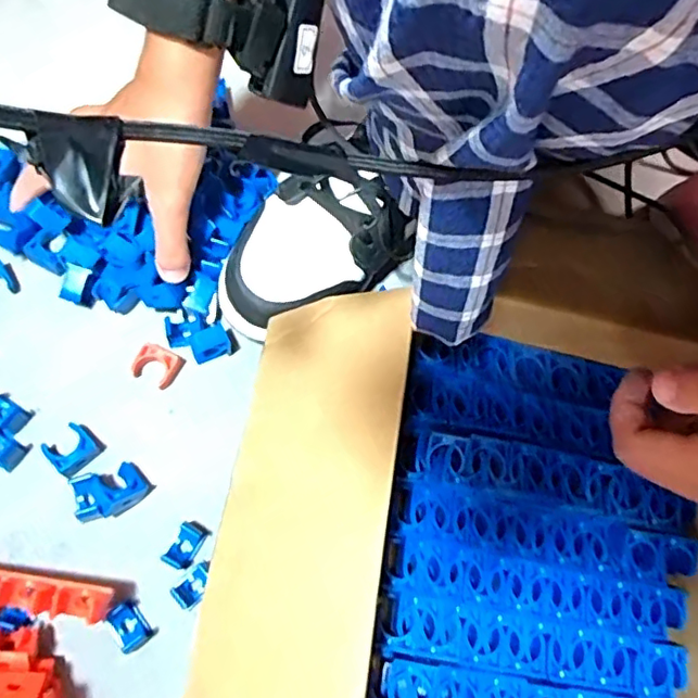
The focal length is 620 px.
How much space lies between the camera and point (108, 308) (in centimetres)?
42.0

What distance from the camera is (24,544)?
366 mm

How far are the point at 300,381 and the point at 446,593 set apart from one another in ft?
0.49

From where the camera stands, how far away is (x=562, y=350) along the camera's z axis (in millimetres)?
400

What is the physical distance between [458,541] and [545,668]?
0.08 meters

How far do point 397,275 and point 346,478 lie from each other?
19.1 cm

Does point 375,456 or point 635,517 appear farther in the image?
point 635,517

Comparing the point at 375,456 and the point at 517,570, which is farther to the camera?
the point at 517,570

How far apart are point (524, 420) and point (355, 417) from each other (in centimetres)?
11.6

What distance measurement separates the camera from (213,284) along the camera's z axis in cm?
41.8

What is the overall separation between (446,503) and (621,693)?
0.465 feet

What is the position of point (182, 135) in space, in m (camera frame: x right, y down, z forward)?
(-0.046, -0.059, 0.172)

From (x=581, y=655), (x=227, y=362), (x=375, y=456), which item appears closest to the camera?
(x=375, y=456)

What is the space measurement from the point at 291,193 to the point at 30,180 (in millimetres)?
164

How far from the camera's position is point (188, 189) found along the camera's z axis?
368 millimetres

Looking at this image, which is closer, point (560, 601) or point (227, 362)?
point (560, 601)

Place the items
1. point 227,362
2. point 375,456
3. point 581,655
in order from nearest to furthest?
1. point 375,456
2. point 581,655
3. point 227,362

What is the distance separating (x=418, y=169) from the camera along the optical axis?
0.21 meters

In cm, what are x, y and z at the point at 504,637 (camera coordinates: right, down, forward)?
(8.9, 16.5, 35.4)

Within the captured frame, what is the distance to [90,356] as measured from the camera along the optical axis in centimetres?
41.3

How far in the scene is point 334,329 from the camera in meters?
0.37

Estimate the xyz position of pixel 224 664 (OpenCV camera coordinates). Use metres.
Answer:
(-0.062, 0.158, 0.312)

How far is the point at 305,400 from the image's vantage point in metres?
0.35
